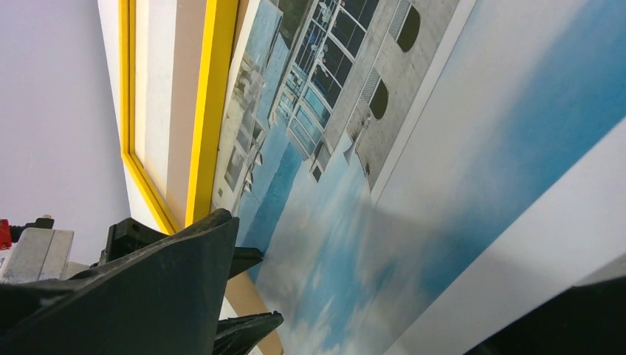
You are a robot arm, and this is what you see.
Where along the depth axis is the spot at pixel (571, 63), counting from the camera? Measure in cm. Approx. 12.5 cm
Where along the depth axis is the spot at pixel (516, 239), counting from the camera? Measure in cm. Approx. 14.8 cm
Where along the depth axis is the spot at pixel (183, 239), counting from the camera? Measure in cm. Approx. 9.9 cm
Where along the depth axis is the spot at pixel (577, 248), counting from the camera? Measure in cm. Approx. 13.1 cm
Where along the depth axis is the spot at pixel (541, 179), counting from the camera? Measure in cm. Approx. 13.7 cm
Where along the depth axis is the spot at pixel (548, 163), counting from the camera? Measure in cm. Approx. 13.4 cm
